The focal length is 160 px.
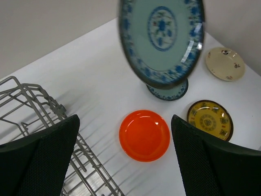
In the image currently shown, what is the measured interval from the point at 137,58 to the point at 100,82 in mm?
368

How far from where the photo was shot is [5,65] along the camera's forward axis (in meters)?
0.485

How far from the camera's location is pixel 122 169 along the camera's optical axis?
44.1 cm

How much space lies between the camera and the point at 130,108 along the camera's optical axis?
51.1cm

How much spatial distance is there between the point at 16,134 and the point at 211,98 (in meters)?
0.623

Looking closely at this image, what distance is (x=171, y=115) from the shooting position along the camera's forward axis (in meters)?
0.513

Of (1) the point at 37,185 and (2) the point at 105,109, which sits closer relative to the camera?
(1) the point at 37,185

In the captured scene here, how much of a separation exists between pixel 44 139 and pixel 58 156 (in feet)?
0.070

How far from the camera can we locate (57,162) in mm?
105

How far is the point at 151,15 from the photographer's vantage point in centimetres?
19.1

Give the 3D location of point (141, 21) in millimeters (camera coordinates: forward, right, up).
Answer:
(184, 12, 90)

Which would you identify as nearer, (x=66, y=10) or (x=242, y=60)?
(x=66, y=10)

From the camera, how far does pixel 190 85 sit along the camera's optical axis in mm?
562

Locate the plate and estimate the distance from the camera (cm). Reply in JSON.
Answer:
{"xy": [161, 39], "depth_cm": 20.7}

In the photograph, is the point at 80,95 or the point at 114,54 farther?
the point at 114,54

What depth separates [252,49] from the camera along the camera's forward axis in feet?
1.965

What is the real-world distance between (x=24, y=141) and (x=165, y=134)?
432 millimetres

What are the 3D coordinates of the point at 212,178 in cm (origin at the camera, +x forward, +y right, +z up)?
(7.2, 3.7, -3.6)
